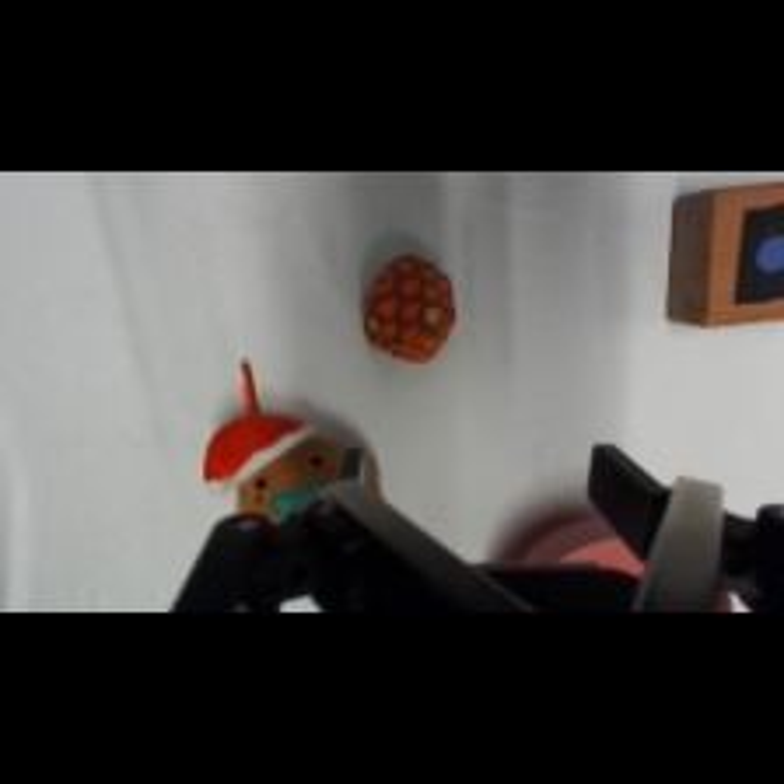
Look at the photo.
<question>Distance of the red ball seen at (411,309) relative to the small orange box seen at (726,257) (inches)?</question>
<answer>Roughly 8.3 inches in a straight line.</answer>
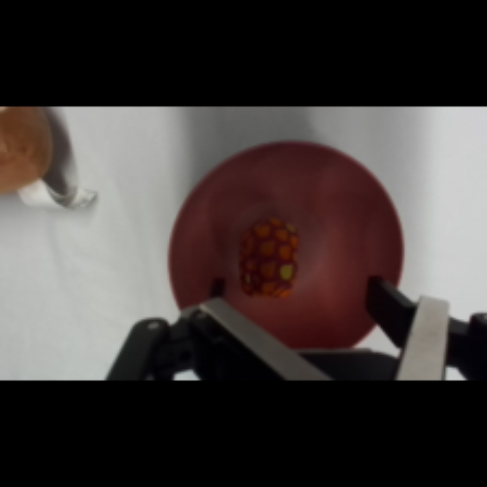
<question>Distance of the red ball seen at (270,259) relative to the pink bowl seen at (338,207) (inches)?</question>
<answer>Roughly 3.1 inches in a straight line.</answer>
